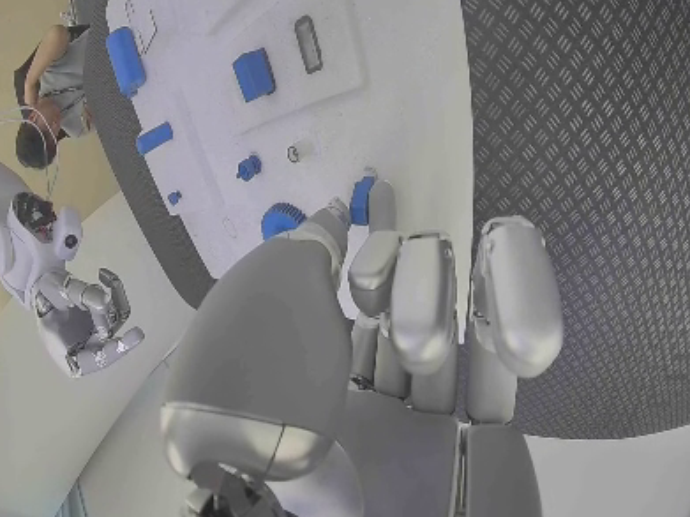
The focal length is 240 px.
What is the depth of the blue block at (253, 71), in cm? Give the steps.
Physical size: about 2.2 cm
Edge pixels: (247, 52), (261, 94)
Size in pixels = sqrt((261 - 247)^2 + (94 - 52)^2) = 44 px
Distance from the camera = focal length * physical size / size in pixels = 240 * 2.2 / 44 = 12.0 cm
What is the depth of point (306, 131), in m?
0.147
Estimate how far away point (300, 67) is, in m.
0.119
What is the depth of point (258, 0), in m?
0.107
